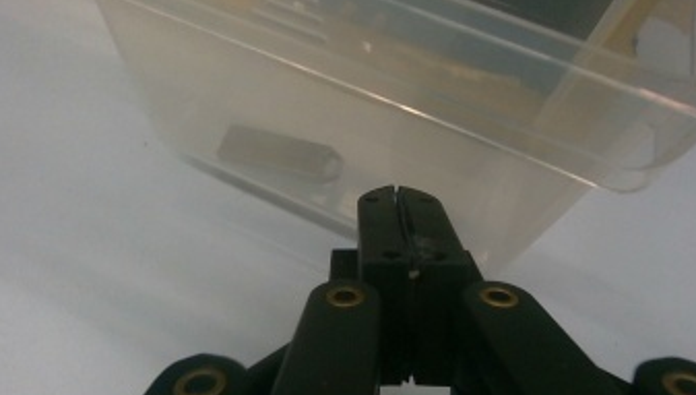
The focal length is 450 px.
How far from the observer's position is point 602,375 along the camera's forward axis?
55mm

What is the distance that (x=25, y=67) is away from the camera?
185 mm

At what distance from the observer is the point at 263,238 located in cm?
15.4

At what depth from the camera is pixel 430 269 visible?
77 mm

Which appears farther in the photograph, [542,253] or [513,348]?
[542,253]

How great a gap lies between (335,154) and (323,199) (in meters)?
0.034

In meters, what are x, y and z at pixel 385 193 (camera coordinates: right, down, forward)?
(0.009, -0.001, 0.108)

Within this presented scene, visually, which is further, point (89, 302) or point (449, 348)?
point (89, 302)

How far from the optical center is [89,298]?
0.448 feet

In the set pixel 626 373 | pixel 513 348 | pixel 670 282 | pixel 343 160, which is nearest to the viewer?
pixel 513 348

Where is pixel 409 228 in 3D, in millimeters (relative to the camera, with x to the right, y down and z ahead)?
(12, 6, 90)

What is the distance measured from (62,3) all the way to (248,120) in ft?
0.495

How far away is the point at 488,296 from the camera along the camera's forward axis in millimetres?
73

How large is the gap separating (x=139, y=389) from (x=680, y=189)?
0.215m

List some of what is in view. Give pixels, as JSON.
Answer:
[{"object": "clear drawer", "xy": [407, 79]}]

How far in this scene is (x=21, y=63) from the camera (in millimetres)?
186

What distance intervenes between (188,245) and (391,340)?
0.095m

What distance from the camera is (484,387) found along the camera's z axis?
67 millimetres
